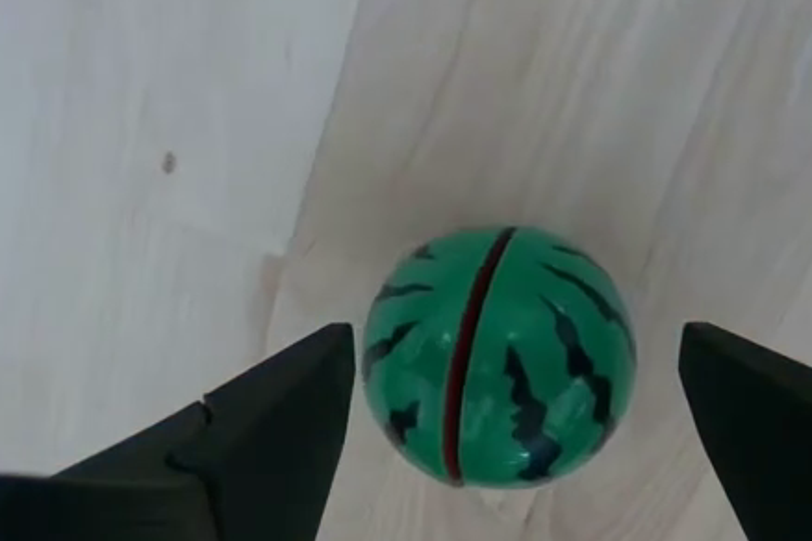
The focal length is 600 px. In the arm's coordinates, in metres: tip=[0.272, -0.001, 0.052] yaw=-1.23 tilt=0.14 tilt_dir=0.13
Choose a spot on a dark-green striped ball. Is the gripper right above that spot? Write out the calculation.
Dark-green striped ball: at (497, 356)
Going straight down, the gripper lands at: (518, 339)
Gap right in the picture: about -0.004 m
Gap up in the picture: about -0.004 m
Picture right, in the arm's axes = (cos(yaw), sin(yaw)) = (cos(-1.23), sin(-1.23)) = (0.334, -0.942)
Picture up, in the arm's axes = (-sin(yaw), cos(yaw)) = (0.942, 0.334)
Move = gap right * picture right + gap up * picture up = -0.004 * (0.334, -0.942) + (-0.004) * (0.942, 0.334) = (-0.005, 0.002) m
Goal = tip + move = (0.272, -0.001) + (-0.005, 0.002) = (0.267, 0.001) m
Distance to move = sqrt((-0.005)^2 + 0.002^2) = 0.005 m
Lined up (within 0.02 m)? 0.005 < 0.02, so yes
